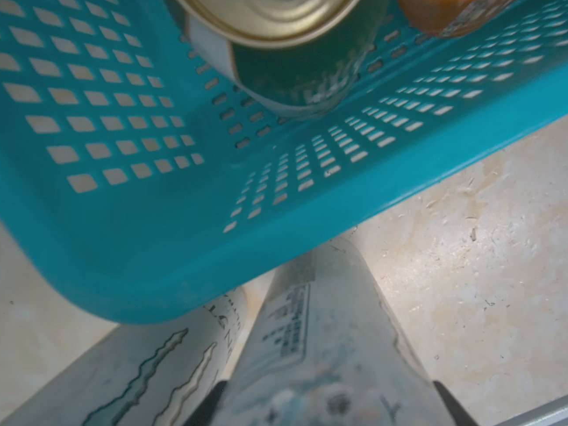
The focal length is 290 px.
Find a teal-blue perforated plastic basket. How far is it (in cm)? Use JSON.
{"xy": [153, 188], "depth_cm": 13.0}
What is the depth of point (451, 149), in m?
0.09
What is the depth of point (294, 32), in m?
0.07
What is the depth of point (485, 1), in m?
0.12
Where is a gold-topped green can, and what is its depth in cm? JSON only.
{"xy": [279, 11], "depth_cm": 6.7}
